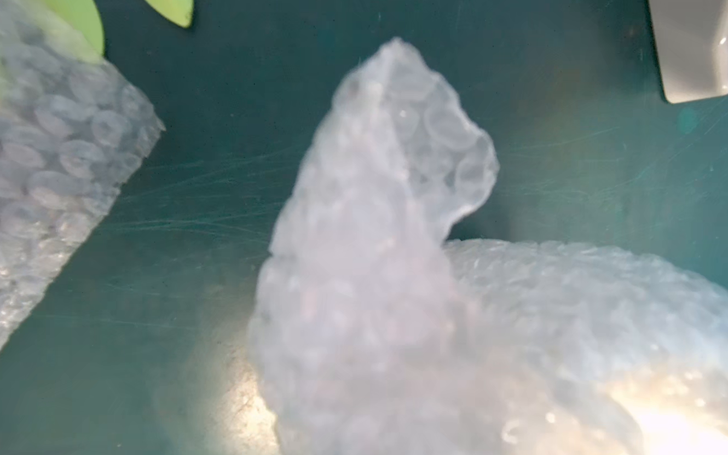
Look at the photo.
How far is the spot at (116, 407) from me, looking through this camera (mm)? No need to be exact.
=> 145 millimetres
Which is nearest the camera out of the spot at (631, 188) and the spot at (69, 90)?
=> the spot at (69, 90)
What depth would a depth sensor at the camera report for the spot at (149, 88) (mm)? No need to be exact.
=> 116 millimetres
